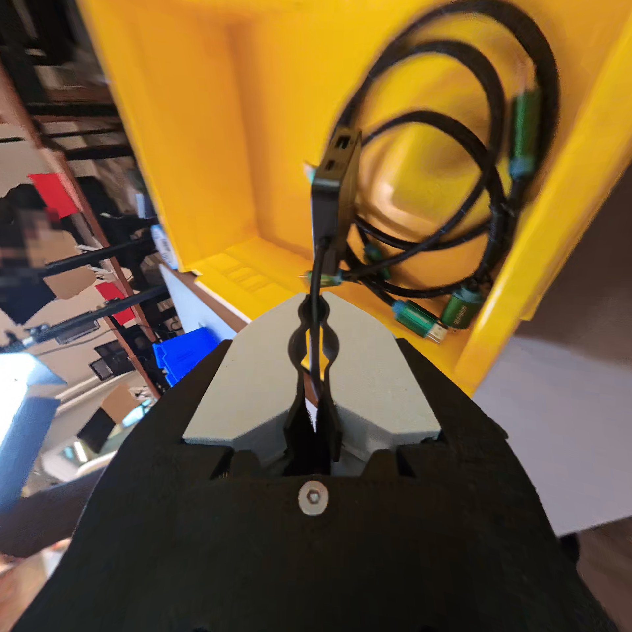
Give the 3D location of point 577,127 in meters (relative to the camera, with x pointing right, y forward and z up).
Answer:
(0.089, 0.090, 0.064)

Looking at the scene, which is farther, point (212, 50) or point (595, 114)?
point (212, 50)

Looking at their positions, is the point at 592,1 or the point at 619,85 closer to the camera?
the point at 619,85

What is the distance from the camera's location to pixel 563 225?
102mm

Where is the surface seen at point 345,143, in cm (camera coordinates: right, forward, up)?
(1.4, 13.1, 8.5)

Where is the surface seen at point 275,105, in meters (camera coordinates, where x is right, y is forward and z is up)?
(-0.035, 0.227, 0.180)

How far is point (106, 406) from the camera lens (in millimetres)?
2158

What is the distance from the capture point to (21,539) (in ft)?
2.170

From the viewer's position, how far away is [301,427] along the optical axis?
0.078 metres

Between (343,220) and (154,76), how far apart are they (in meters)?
0.201

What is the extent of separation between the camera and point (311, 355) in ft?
0.452

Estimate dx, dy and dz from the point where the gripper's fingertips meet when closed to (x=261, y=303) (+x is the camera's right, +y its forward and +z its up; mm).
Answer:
(-48, 94, 1)

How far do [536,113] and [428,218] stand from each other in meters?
0.073

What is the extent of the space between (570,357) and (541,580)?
174mm

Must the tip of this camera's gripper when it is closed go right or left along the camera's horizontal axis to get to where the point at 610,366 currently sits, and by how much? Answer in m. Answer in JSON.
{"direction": "right", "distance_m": 0.169}

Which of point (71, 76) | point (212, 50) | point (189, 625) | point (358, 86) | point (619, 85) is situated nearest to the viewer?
point (189, 625)

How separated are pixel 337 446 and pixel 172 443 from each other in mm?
43

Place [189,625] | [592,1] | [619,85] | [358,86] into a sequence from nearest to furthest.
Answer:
[189,625], [619,85], [592,1], [358,86]

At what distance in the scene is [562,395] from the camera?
6.93 inches

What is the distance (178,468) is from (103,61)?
276 mm

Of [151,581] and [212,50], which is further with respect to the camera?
[212,50]

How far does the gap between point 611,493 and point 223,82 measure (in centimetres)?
43.9

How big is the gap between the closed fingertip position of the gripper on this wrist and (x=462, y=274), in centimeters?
11.1

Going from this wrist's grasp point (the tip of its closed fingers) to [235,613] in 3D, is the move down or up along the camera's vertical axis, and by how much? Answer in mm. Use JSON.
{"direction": "down", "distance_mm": 52}

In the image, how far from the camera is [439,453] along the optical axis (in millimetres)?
60

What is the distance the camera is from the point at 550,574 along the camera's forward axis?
0.142 feet

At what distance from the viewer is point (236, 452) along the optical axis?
0.062m
